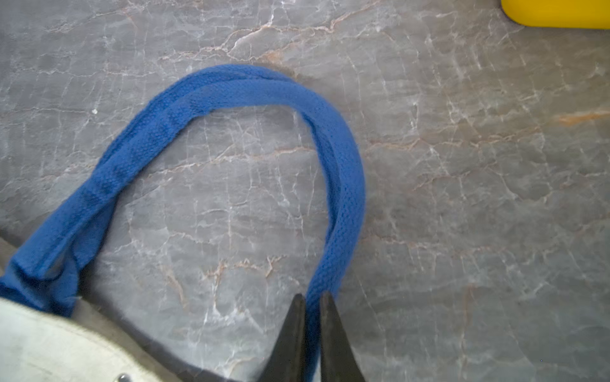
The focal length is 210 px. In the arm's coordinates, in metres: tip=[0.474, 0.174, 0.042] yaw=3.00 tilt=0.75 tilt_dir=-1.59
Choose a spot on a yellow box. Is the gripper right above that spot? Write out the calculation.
Yellow box: pixel (560, 13)
Spot straight below the gripper: (310, 308)
Offset right in the image: about 0.154 m
Offset up in the image: about 0.156 m
Image right, in the arm's axes = (cos(yaw), sin(yaw)) = (cos(3.00), sin(3.00)) = (-0.990, 0.141)
Image up, in the arm's axes = (-sin(yaw), cos(yaw)) = (-0.141, -0.990)
Move = offset right * image right + offset up * image up = 0.154 * (-0.990, 0.141) + 0.156 * (-0.141, -0.990) = (-0.174, -0.133) m
Goal = tip + move = (0.474, 0.174) + (-0.174, -0.133) = (0.300, 0.041) m
Length of the move = sqrt((-0.174)^2 + (-0.133)^2) = 0.219 m
Lined up (within 0.02 m)? 0.219 >= 0.02, so no
